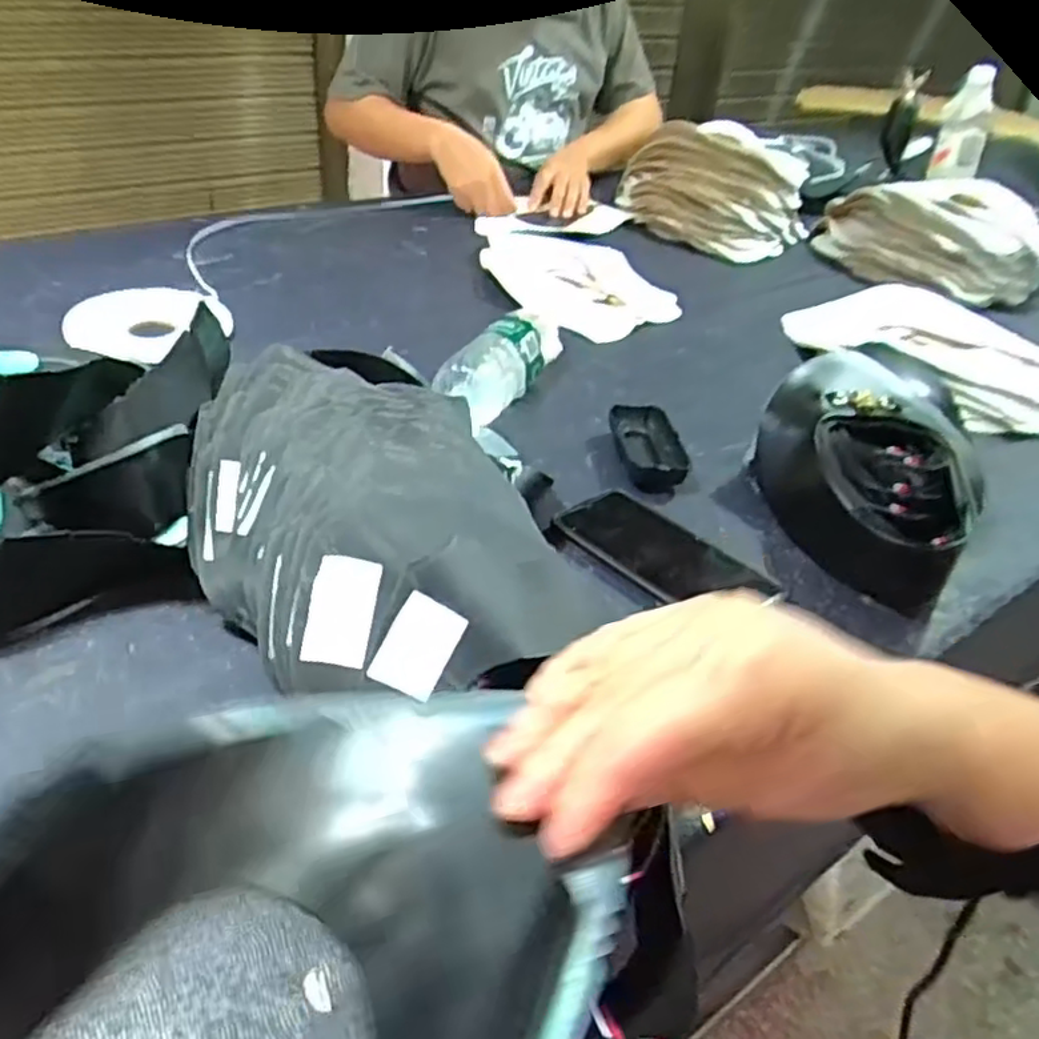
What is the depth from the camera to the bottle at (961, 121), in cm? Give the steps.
Opposite edges: (980, 63), (950, 179)
Physical size across the view ≈ 19.0 cm
Size in pixels = √((980 - 950)² + (179 - 63)²) = 120 px
Focal length ≈ 820 px
Depth = focal length × physical size / size in pixels = 820 × 19.0 / 120 = 129.8 cm
